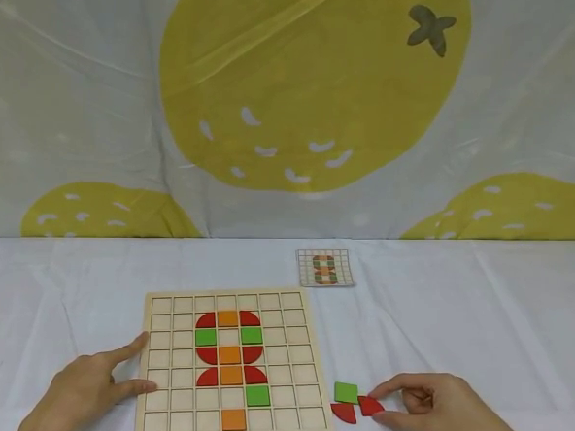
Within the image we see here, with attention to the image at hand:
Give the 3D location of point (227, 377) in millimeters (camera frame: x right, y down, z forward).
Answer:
(-70, 216, 528)

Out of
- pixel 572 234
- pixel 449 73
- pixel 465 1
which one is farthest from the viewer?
pixel 572 234

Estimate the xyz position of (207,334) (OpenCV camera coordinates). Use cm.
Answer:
(-10.1, 17.1, 57.1)

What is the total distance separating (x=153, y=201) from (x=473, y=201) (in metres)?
0.451

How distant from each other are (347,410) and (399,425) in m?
0.057

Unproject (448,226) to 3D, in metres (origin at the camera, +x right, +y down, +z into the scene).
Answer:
(0.236, 0.021, 0.744)

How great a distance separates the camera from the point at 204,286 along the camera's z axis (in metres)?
0.629

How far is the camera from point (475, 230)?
0.752m

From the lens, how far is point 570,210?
2.384 feet

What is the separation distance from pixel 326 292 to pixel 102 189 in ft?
1.150

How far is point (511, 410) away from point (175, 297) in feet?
1.408

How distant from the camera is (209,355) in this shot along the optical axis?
0.550 metres

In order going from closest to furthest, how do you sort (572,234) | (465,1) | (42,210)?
(465,1) < (42,210) < (572,234)

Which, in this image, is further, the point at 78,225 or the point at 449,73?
the point at 78,225

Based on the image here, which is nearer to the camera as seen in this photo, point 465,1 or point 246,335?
point 465,1

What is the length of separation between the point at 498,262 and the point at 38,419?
0.645 meters

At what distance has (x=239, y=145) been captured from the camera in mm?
581

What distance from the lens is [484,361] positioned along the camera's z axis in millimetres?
592

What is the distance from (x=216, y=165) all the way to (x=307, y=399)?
1.121 feet

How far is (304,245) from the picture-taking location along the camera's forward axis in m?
0.715

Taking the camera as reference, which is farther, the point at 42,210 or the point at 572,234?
the point at 572,234

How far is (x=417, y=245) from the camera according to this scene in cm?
73.6

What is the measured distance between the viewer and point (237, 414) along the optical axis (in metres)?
0.497
